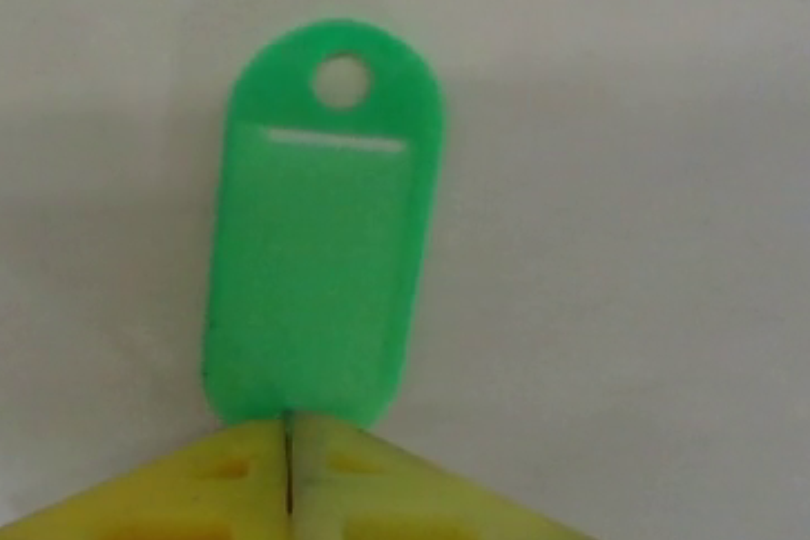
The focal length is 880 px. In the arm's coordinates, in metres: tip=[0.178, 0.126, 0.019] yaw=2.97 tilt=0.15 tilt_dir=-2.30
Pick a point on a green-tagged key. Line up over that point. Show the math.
Green-tagged key: pixel (320, 242)
Going straight down, the gripper lands at: (285, 432)
Error right in the image: about 0.004 m
Error up in the image: about 0.024 m
Image right, in the arm's axes = (cos(yaw), sin(yaw)) = (cos(2.97), sin(2.97)) = (-0.985, 0.171)
Image up, in the arm's axes = (-sin(yaw), cos(yaw)) = (-0.171, -0.985)
Move = error right * image right + error up * image up = 0.004 * (-0.985, 0.171) + 0.024 * (-0.171, -0.985) = (-0.008, -0.023) m
Goal = tip + move = (0.178, 0.126) + (-0.008, -0.023) = (0.170, 0.103) m
Distance to move = sqrt((-0.008)^2 + (-0.023)^2) = 0.024 m
Already lined up (within 0.02 m)? 0.024 >= 0.02, so no
